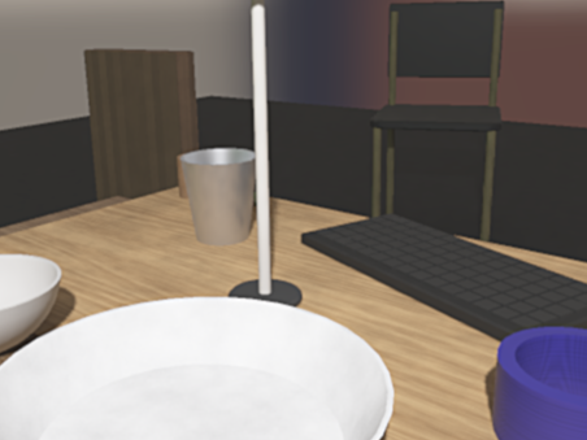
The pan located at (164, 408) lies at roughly 453 millimeters from the camera.
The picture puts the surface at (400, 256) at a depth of 685 millimeters.
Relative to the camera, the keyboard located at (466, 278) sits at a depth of 631 millimeters.
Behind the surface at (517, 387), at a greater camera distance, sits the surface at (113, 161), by 2158 millimeters.
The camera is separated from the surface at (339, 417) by 440 millimeters.
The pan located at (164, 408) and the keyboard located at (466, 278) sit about 307 millimeters from each other.
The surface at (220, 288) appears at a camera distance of 651 millimeters.
